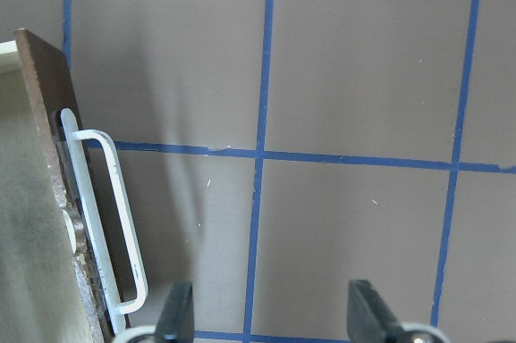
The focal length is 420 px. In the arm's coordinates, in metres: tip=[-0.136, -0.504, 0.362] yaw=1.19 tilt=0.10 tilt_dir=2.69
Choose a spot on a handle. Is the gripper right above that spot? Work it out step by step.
Handle: pixel (118, 309)
Spot straight below the gripper: (255, 203)
Offset right in the picture ≈ -0.125 m
Offset up in the picture ≈ -0.076 m
Picture right, in the arm's axes = (cos(yaw), sin(yaw)) = (cos(1.19), sin(1.19)) = (0.372, 0.928)
Picture up, in the arm's axes = (-sin(yaw), cos(yaw)) = (-0.928, 0.372)
Move = offset right × picture right + offset up × picture up = -0.125 × (0.372, 0.928) + (-0.076) × (-0.928, 0.372) = (0.024, -0.144) m
Target = tip + move = (-0.136, -0.504) + (0.024, -0.144) = (-0.112, -0.648) m
Length of the move = √(0.024² + (-0.144)²) = 0.146 m
Lined up (within 0.02 m)? 0.146 ≥ 0.02, so no
